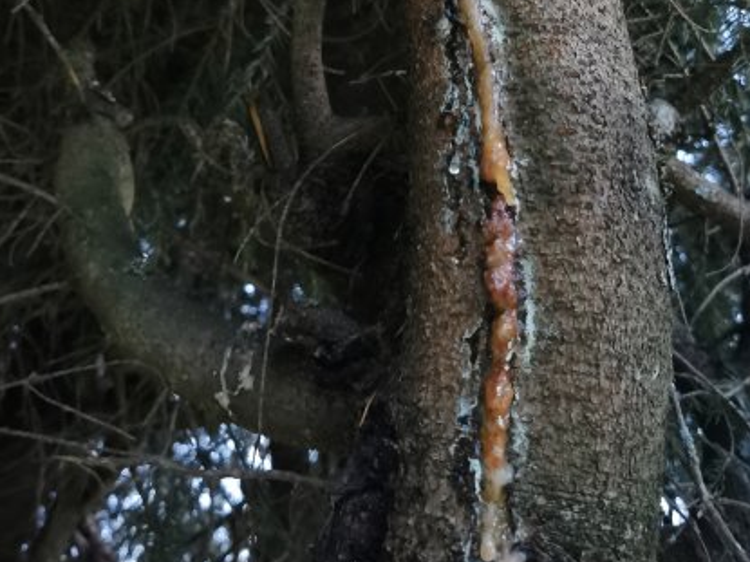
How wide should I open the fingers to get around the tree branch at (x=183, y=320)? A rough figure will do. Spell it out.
nine centimetres
